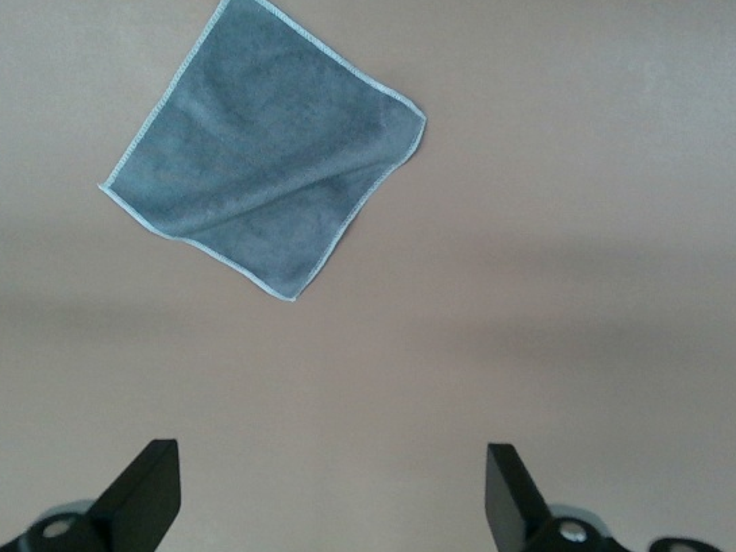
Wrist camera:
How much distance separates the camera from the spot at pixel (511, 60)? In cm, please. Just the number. 47.8
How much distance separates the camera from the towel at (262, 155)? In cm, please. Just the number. 50.5
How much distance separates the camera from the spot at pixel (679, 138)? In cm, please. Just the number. 49.1
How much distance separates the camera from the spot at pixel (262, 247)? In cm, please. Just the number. 52.9
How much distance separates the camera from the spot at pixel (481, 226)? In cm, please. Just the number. 51.8
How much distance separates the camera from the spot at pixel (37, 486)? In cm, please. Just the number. 61.0
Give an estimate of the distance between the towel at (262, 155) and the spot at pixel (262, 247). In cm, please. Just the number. 9.1
